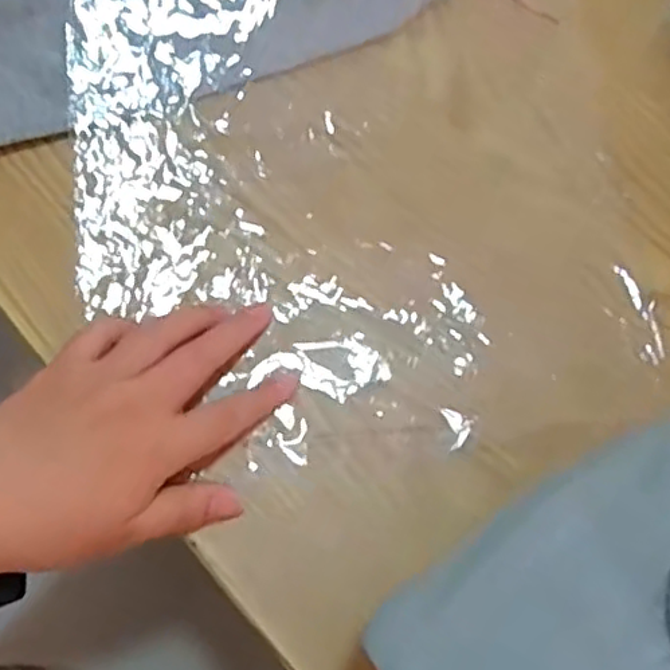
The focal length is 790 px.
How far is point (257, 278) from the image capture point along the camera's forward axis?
392 mm

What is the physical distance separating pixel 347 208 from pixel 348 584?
0.608 feet

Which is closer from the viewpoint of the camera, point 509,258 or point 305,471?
point 305,471

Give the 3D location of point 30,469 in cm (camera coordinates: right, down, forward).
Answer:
(-12.1, 5.3, 31.1)

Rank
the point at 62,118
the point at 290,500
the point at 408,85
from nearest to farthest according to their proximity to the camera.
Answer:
the point at 290,500 < the point at 62,118 < the point at 408,85

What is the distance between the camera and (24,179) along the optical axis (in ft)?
1.304

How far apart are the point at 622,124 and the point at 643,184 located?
3.9 centimetres

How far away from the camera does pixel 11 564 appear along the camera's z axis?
12.02 inches

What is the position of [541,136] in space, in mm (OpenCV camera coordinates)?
(117, -113, 442)

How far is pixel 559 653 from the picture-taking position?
9.96 inches

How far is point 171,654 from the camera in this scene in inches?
20.73

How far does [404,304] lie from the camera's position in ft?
1.314

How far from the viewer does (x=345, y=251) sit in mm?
404

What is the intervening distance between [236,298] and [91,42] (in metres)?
0.156

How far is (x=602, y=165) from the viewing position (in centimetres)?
44.0

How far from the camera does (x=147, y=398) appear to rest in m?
0.342

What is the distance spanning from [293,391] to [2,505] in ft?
0.452

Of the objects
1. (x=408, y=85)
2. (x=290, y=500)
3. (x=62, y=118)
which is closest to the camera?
(x=290, y=500)

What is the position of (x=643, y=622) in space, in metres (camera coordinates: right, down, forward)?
(0.095, 0.088, 0.252)

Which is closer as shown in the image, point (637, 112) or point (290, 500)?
point (290, 500)

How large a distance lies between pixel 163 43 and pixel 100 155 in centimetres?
7.2

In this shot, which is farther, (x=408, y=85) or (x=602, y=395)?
(x=408, y=85)

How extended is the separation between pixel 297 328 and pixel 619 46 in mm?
267
